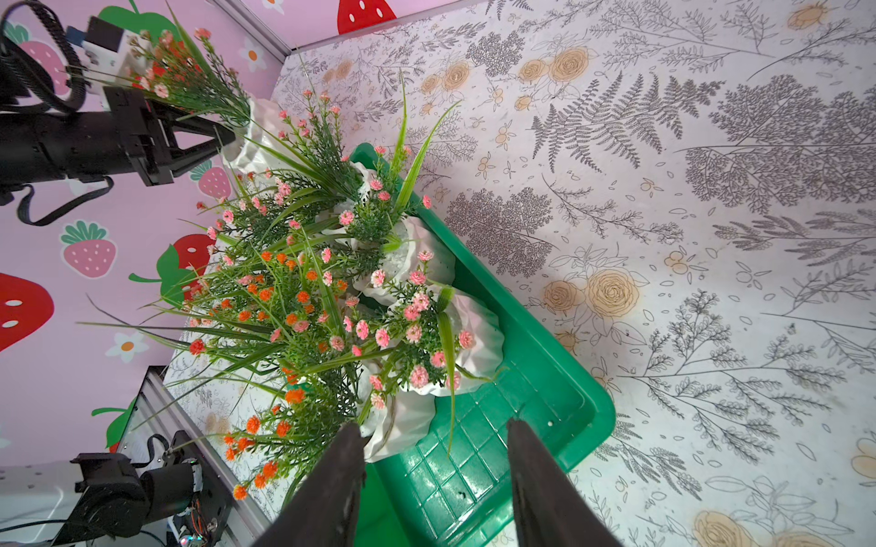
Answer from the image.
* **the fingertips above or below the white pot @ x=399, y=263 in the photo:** below
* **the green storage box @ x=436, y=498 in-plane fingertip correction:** right: 2 mm, down: 226 mm
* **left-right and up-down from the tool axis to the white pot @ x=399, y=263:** left: 32 mm, down: 32 mm
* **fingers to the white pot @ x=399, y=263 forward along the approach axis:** 187 mm
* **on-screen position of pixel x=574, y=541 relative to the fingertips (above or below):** below
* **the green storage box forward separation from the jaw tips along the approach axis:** 108 mm
